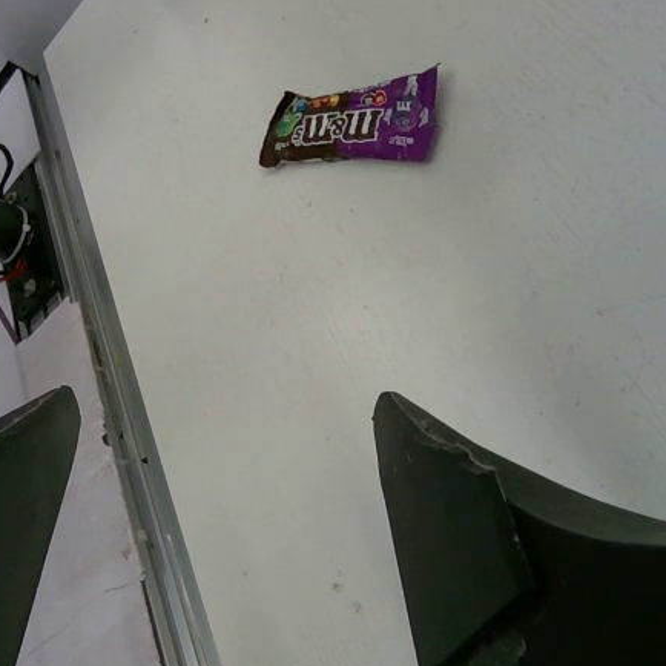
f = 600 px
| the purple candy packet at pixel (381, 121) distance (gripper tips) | 0.306 m |
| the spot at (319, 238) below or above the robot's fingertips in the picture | above |
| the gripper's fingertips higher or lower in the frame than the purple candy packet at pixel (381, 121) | lower |
